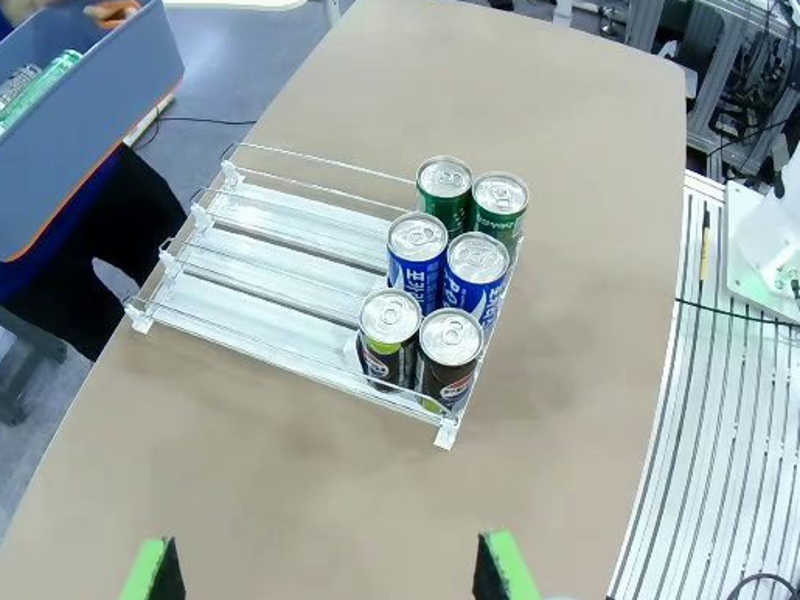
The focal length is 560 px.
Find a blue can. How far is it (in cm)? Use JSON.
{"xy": [418, 238], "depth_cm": 45.8}
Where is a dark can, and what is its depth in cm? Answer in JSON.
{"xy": [443, 179], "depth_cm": 48.1}
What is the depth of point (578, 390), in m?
0.531
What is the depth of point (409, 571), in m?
0.484
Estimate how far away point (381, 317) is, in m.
0.449
